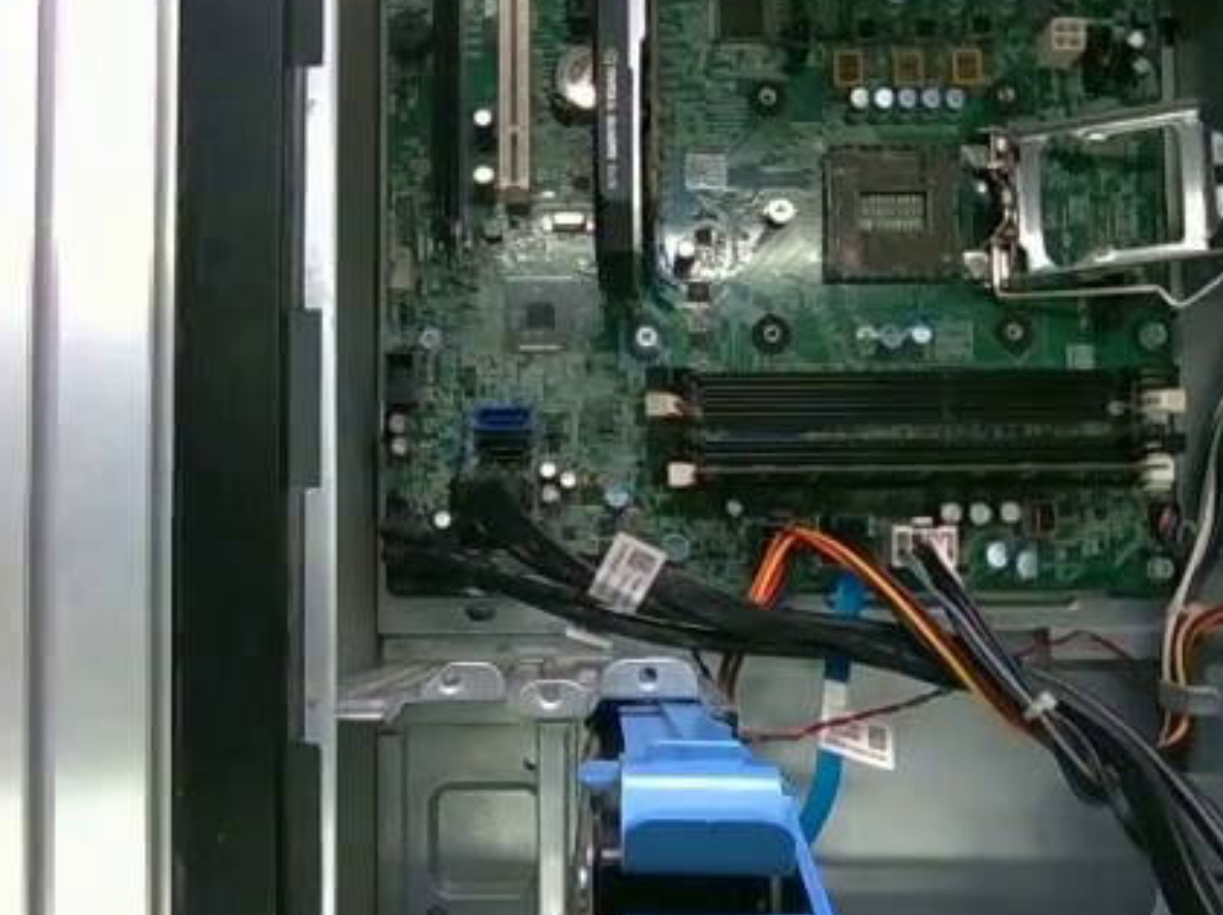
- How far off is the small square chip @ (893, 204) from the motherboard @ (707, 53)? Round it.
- roughly 0.08 m
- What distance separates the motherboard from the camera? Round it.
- roughly 0.36 m
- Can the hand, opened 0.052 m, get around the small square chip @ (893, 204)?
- yes
